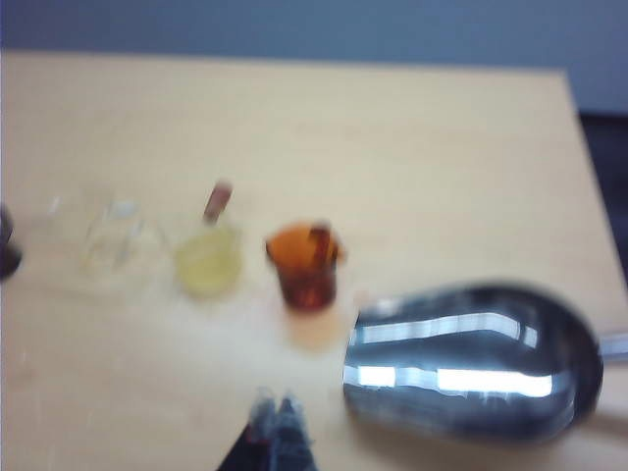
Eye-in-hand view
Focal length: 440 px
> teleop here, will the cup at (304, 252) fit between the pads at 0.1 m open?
Yes
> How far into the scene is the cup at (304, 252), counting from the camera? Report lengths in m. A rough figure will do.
About 0.39 m
